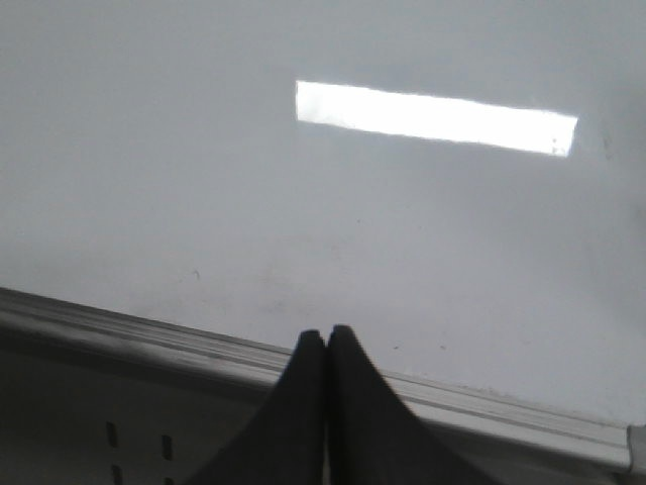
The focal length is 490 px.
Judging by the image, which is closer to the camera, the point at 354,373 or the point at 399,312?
the point at 354,373

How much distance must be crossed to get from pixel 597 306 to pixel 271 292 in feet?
0.514

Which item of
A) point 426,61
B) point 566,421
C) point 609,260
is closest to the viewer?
point 566,421

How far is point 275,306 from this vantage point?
0.799 ft

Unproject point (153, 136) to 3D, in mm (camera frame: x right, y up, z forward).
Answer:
(-95, 52, 271)

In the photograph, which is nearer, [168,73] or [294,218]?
[294,218]

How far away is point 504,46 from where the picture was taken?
0.907ft

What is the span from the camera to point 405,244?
0.815 ft

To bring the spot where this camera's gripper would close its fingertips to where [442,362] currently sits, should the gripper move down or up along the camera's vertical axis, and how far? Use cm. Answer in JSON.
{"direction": "down", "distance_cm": 3.0}

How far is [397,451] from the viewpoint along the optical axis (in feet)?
0.222

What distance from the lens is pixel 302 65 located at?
0.278 m

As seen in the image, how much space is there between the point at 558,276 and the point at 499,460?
90 mm

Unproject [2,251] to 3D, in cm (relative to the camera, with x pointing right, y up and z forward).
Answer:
(-16.9, -1.0, 25.9)

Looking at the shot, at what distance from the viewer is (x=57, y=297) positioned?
252mm

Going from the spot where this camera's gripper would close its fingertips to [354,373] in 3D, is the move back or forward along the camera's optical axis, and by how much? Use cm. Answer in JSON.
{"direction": "back", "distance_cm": 2.6}

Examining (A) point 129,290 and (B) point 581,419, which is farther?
(A) point 129,290

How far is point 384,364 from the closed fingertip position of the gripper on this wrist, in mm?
124

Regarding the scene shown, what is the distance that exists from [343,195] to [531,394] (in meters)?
0.129

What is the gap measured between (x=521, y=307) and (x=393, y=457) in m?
0.192

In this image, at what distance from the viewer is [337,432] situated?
0.086 meters

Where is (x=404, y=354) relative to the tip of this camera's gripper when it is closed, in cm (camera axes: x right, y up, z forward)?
(3.6, -2.6, 11.8)

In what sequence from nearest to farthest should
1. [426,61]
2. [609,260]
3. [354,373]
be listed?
[354,373] → [609,260] → [426,61]

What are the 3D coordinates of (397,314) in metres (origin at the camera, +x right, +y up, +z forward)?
(0.034, -0.040, 0.240)

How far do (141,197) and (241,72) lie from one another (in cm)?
8.9

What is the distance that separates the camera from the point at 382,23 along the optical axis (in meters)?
0.284

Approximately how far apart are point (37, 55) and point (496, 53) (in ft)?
0.857

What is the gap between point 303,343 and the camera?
4.14 inches
